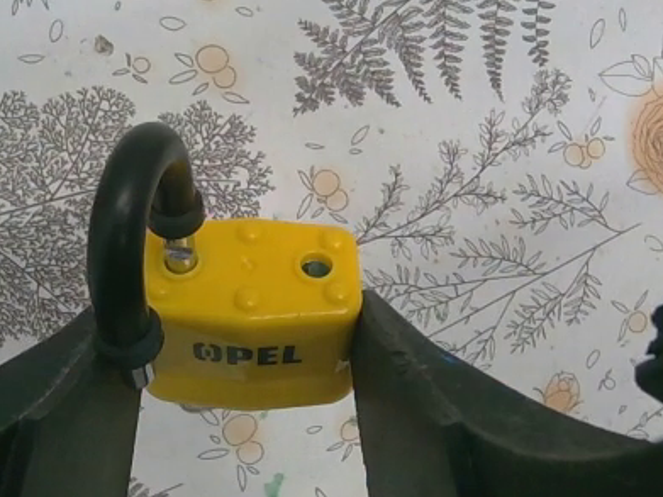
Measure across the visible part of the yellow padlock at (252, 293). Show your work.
Actual span: about 3.9 cm
Endpoints: (252, 219), (252, 409)
Span in pixels = 409 - 219 = 190 px
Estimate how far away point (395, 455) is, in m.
0.094
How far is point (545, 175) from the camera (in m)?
0.262
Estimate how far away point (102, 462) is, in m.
0.102
